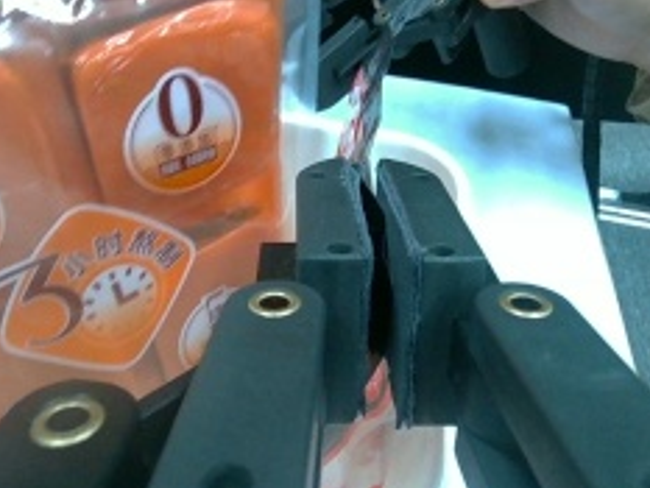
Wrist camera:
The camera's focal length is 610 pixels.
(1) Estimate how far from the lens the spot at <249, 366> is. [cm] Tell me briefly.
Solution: Looks like 6.8 cm.
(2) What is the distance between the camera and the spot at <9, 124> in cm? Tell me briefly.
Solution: Maybe 13.8 cm.
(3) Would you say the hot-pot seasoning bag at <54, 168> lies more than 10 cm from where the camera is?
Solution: yes
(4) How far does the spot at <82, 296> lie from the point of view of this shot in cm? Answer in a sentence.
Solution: The spot at <82, 296> sits about 17.1 cm away.
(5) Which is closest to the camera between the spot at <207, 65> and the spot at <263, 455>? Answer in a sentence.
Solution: The spot at <263, 455> sits closer.
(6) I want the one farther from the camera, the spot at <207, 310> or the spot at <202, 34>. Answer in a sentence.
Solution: The more distant is the spot at <207, 310>.
